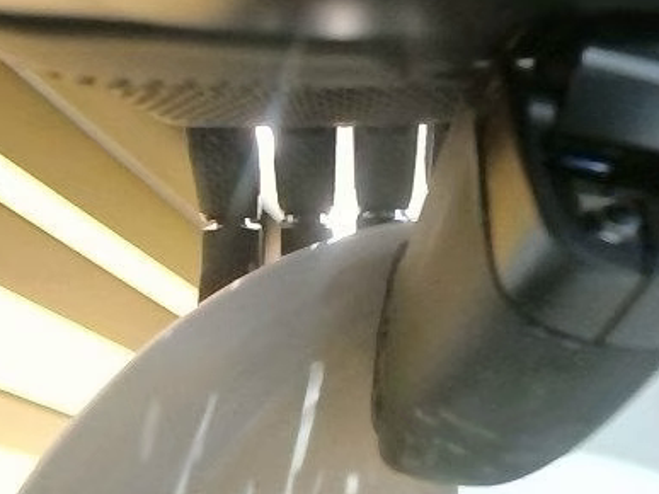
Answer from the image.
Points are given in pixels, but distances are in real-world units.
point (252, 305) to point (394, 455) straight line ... 3.4 cm
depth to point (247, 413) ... 9.3 cm
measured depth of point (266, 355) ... 9.1 cm
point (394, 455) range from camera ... 8.3 cm
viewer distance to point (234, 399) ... 9.1 cm
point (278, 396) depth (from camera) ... 9.5 cm
